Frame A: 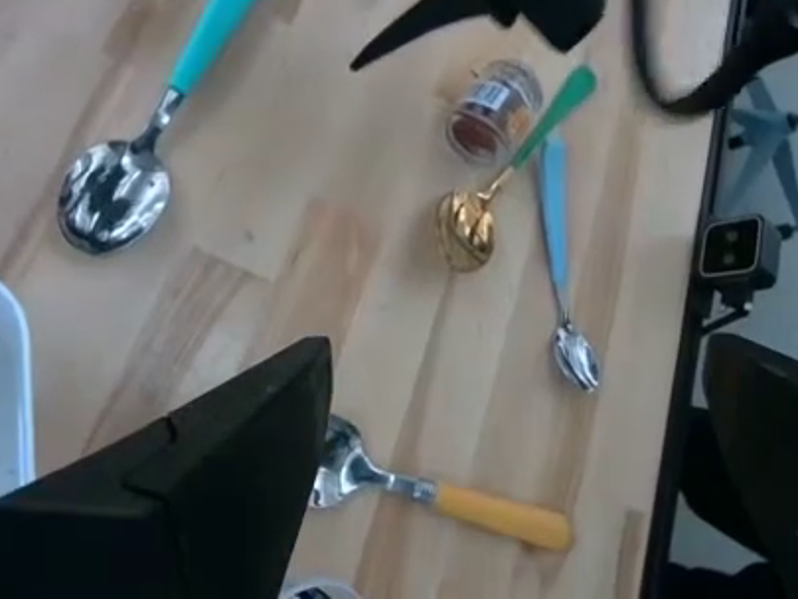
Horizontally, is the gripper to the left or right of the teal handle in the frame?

Left.

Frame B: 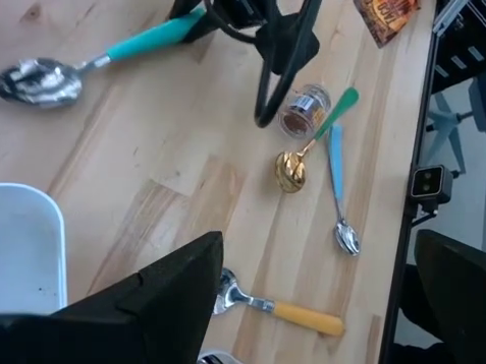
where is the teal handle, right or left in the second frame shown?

Left.

